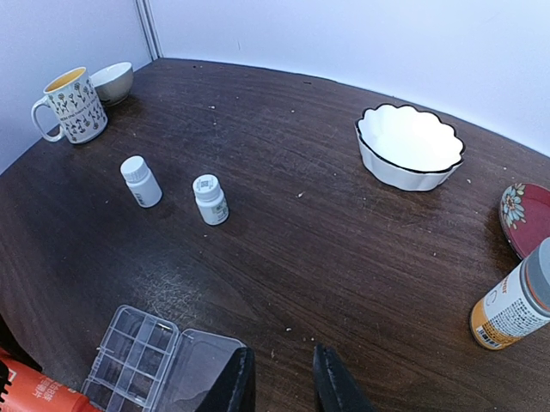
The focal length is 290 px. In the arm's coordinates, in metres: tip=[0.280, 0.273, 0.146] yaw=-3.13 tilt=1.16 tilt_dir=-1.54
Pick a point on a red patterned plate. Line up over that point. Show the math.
Red patterned plate: at (528, 215)
Going straight down, the gripper lands at: (295, 393)
Error right in the image ≈ 0.305 m
Error up in the image ≈ 0.150 m
Image right, in the arm's axes = (cos(yaw), sin(yaw)) = (cos(-3.13), sin(-3.13)) = (-1.000, -0.012)
Image up, in the arm's axes = (-sin(yaw), cos(yaw)) = (0.012, -1.000)
Move = error right × image right + error up × image up = 0.305 × (-1.000, -0.012) + 0.150 × (0.012, -1.000) = (-0.303, -0.154) m
Target = tip + move = (0.280, 0.273) + (-0.303, -0.154) = (-0.023, 0.119) m
Distance to move = √((-0.303)² + (-0.154)²) = 0.340 m
Lined up already (within 0.02 m)? 0.340 ≥ 0.02, so no
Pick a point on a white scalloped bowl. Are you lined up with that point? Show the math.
White scalloped bowl: at (411, 146)
Going straight down, the gripper lands at: (295, 393)
Error right in the image ≈ 0.168 m
Error up in the image ≈ 0.277 m
Image right, in the arm's axes = (cos(yaw), sin(yaw)) = (cos(-3.13), sin(-3.13)) = (-1.000, -0.012)
Image up, in the arm's axes = (-sin(yaw), cos(yaw)) = (0.012, -1.000)
Move = error right × image right + error up × image up = 0.168 × (-1.000, -0.012) + 0.277 × (0.012, -1.000) = (-0.165, -0.279) m
Target = tip + move = (0.280, 0.273) + (-0.165, -0.279) = (0.115, -0.006) m
Distance to move = √((-0.165)² + (-0.279)²) = 0.324 m
Lined up (within 0.02 m)? 0.324 ≥ 0.02, so no
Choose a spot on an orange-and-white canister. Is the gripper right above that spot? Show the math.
Orange-and-white canister: at (516, 305)
Going straight down, the gripper lands at: (295, 393)
Error right in the image ≈ 0.161 m
Error up in the image ≈ 0.026 m
Image right, in the arm's axes = (cos(yaw), sin(yaw)) = (cos(-3.13), sin(-3.13)) = (-1.000, -0.012)
Image up, in the arm's axes = (-sin(yaw), cos(yaw)) = (0.012, -1.000)
Move = error right × image right + error up × image up = 0.161 × (-1.000, -0.012) + 0.026 × (0.012, -1.000) = (-0.161, -0.028) m
Target = tip + move = (0.280, 0.273) + (-0.161, -0.028) = (0.119, 0.245) m
Distance to move = √((-0.161)² + (-0.028)²) = 0.163 m
Lined up (within 0.02 m)? 0.163 ≥ 0.02, so no
